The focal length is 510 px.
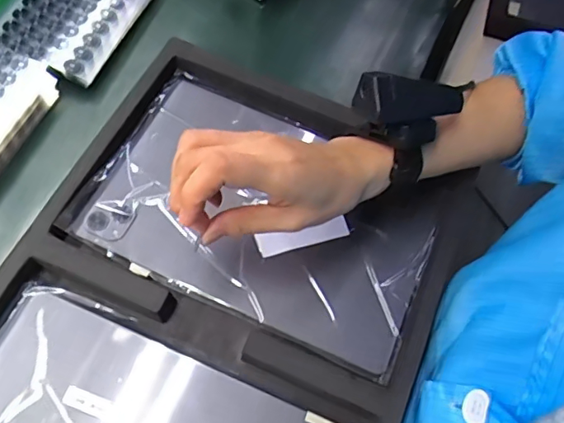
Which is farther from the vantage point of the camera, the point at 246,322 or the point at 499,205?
the point at 499,205

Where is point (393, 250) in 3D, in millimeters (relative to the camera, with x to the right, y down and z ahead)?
(87, 30, 399)

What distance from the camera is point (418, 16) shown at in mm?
565

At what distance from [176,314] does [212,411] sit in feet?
0.241

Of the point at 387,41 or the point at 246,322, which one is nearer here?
the point at 246,322

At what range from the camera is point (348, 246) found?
0.397 metres

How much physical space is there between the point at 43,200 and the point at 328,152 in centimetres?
24.0

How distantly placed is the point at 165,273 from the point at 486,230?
21.39 inches

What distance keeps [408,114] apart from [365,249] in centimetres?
11.4

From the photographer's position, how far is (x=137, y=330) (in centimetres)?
35.7

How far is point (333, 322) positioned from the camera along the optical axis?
14.59 inches

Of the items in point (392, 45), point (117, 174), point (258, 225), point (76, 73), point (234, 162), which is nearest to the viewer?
point (234, 162)

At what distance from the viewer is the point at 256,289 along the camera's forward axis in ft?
1.227

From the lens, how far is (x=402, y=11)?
1.904 ft

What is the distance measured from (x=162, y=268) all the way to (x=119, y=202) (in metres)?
0.064

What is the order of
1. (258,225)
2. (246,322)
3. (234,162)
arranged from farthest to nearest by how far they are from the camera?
(246,322)
(258,225)
(234,162)

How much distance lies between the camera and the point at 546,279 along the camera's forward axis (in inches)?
11.18

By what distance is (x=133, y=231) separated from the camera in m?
0.387

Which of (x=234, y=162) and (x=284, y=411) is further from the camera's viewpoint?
(x=284, y=411)

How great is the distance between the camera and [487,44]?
28.72 inches

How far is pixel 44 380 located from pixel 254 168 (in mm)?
204

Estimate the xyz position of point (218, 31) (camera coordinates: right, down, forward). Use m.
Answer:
(-0.069, -0.193, 0.552)

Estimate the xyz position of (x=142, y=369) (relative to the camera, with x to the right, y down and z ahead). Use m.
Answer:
(-0.095, 0.107, 0.343)
